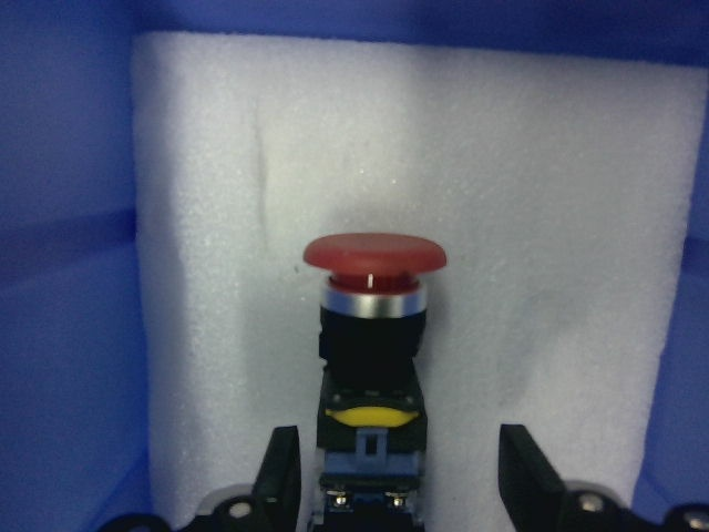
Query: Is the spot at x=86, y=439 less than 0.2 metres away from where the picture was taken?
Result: Yes.
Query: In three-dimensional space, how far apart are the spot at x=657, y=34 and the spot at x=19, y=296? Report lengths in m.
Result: 0.176 metres.
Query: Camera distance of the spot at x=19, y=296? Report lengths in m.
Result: 0.109 metres.
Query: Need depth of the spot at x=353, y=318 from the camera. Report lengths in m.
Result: 0.132 metres.
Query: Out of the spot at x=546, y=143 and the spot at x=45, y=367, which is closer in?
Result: The spot at x=45, y=367.
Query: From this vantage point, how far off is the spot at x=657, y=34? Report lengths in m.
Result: 0.144 metres.
